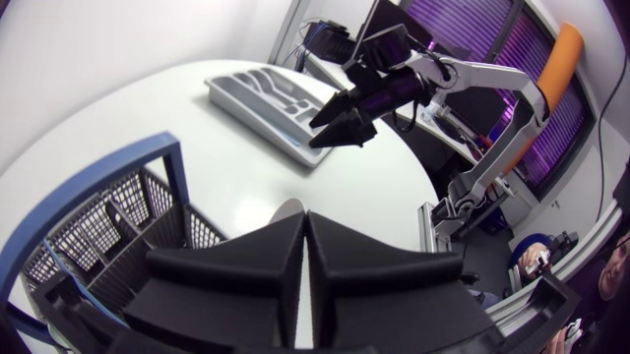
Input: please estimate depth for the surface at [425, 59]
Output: Estimated at 0.266 m.
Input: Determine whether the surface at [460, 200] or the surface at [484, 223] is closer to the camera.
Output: The surface at [460, 200] is closer.
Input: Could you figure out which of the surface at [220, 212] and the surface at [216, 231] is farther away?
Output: Farther: the surface at [220, 212]
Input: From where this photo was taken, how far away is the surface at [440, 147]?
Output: About 1.936 m.
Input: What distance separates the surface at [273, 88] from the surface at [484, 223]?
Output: My estimate is 2.678 m.
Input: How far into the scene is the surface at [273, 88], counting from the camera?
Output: 0.672 m from the camera.
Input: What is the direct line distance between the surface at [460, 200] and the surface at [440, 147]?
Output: Straight line: 1.842 m.
